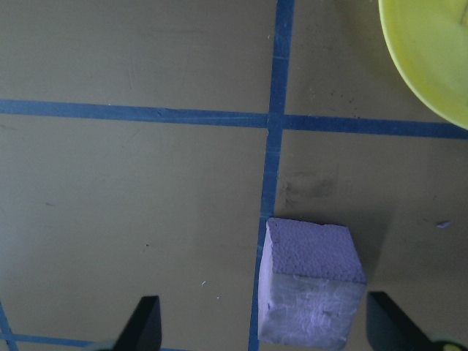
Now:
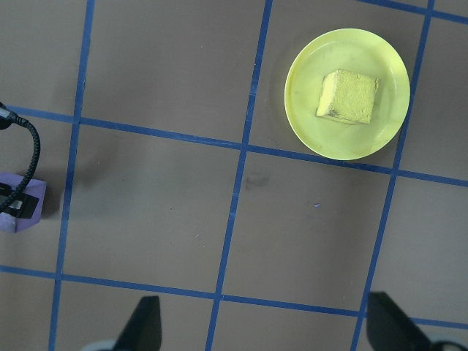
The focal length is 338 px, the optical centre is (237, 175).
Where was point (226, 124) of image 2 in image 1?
[228, 73]
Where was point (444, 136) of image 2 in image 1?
out of view
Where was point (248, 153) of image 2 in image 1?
[286, 133]
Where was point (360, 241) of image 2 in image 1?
out of view
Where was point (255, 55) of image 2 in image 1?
out of view
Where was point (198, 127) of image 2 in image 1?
[165, 88]
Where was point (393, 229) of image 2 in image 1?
out of view
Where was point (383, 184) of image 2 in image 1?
out of view
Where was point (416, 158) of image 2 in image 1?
out of view
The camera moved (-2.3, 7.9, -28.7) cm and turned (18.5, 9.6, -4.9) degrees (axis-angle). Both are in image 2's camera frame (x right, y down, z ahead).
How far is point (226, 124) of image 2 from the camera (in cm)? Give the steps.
In image 1: (228, 73)
Lens distortion: small
With the camera's turn undone = (228, 73) rotated by (-18.5, -9.6, 4.9) degrees = (176, 182)
Parallax in y = 182 - 124 = 58 px
Pixels from centre = 182 - 175 = 7 px
Depth = (focal length × move down - pixels from centre × move ahead) / parallax = (338 × 7.9 - 7 × (-28.7)) / 58 = (2670.2 - (-200.9)) / 58 = 2871.1 / 58 = 49.5 cm
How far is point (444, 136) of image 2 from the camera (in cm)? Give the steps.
In image 1: out of view, so can't triangulate
Estimated depth ≈ 52.5 cm
